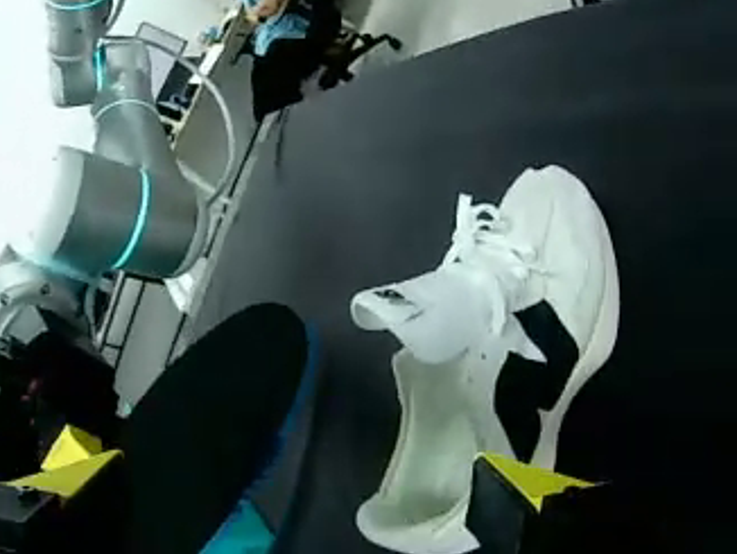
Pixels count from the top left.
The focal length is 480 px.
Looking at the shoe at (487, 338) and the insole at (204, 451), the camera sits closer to the insole.
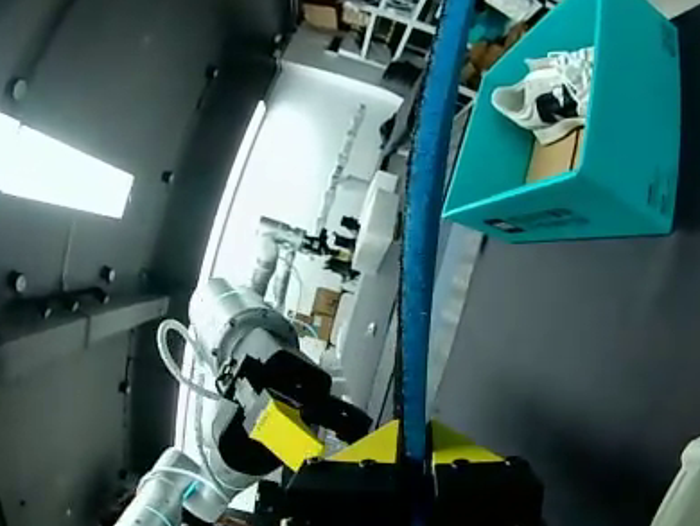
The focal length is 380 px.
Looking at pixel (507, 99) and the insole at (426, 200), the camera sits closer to the insole at (426, 200).
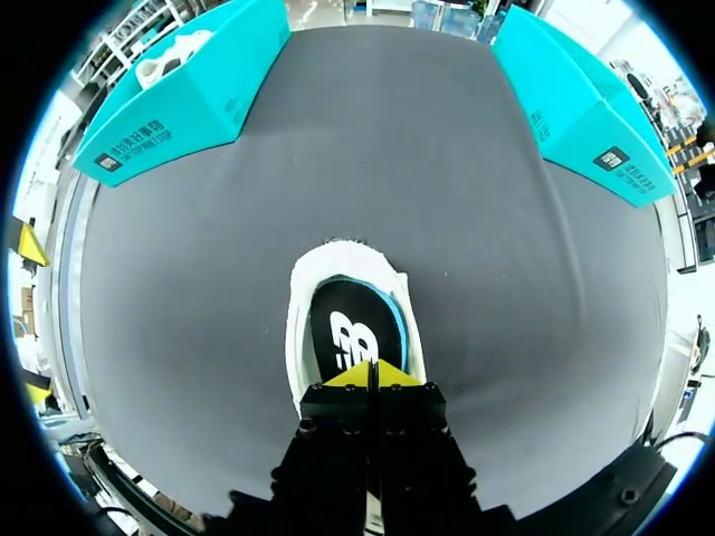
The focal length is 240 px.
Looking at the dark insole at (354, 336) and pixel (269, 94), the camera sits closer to the dark insole at (354, 336).
